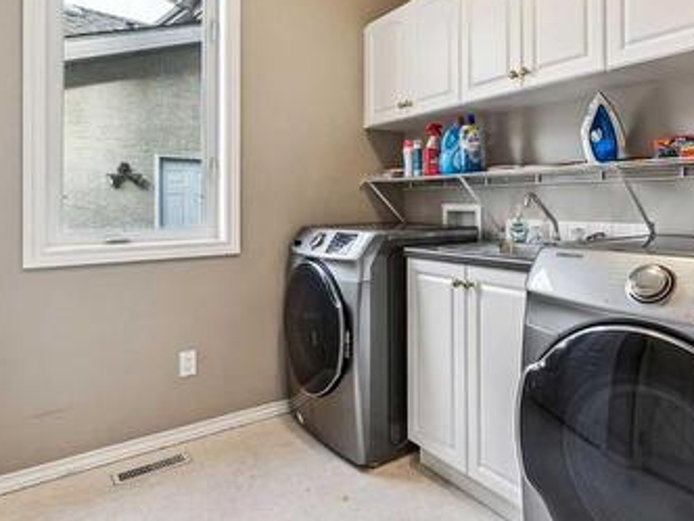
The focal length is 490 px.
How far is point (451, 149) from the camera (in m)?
2.21
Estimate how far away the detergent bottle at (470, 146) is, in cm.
215.4
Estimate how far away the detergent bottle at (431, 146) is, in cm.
233.1
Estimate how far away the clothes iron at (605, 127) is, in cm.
169.1
